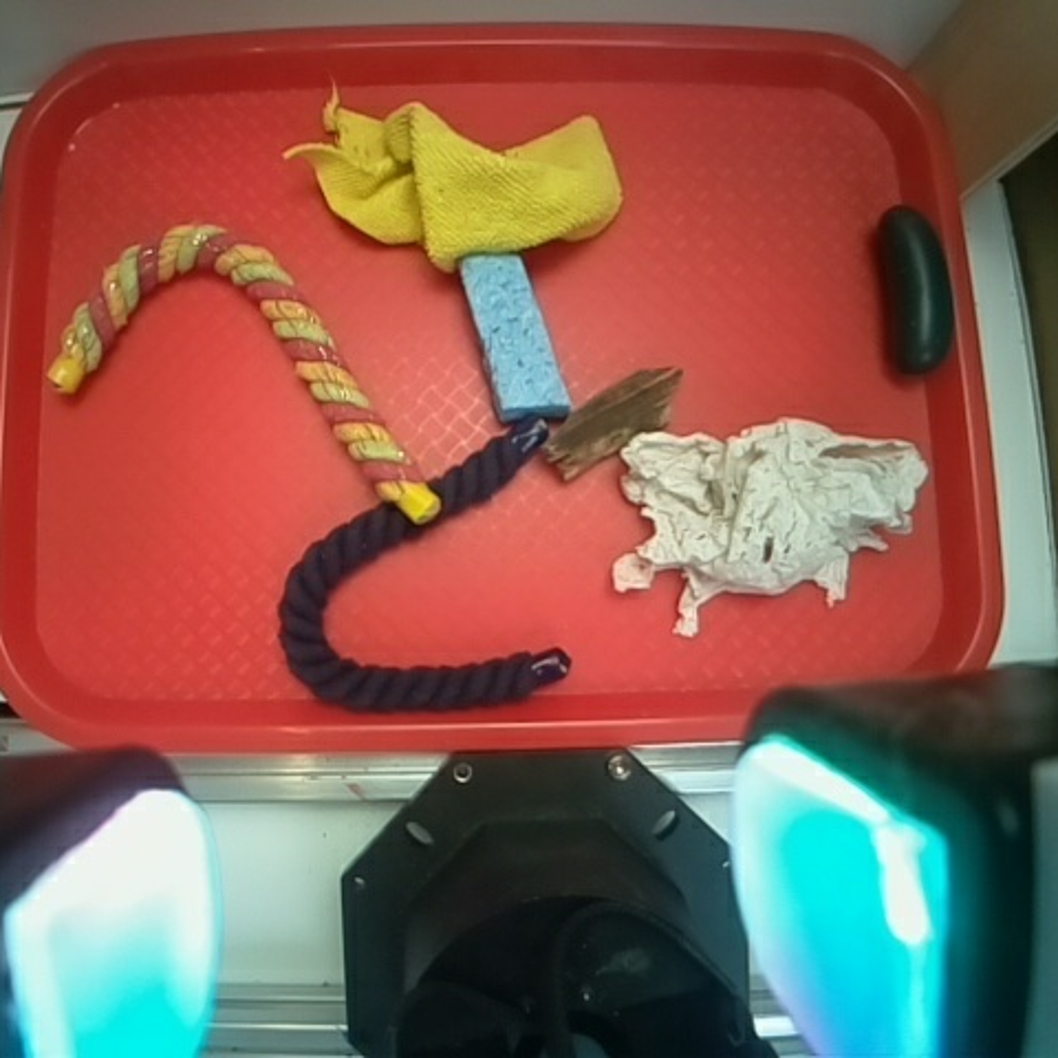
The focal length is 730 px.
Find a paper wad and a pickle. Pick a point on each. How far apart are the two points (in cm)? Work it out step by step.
Paper wad: at (770, 512), depth ~ 26.1 cm
Pickle: at (915, 292), depth ~ 28.4 cm
Offset in the image plane ~ 11.5 cm
Depth offset = 28.4 - 26.1 = 2.3 cm
Distance = sqrt(offset in the image plane**2 + depth offset**2) = sqrt(11.5**2 + 2.3**2) = 11.7 cm
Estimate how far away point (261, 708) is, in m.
0.279
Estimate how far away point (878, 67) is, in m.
0.298
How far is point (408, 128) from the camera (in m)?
0.273
